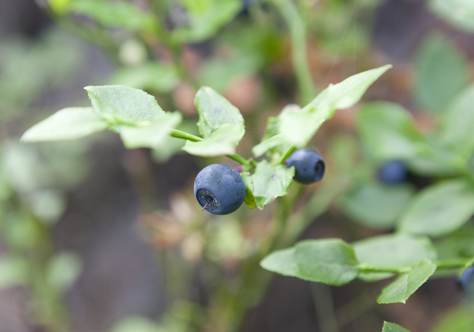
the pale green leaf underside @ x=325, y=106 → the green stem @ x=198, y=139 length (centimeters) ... 2
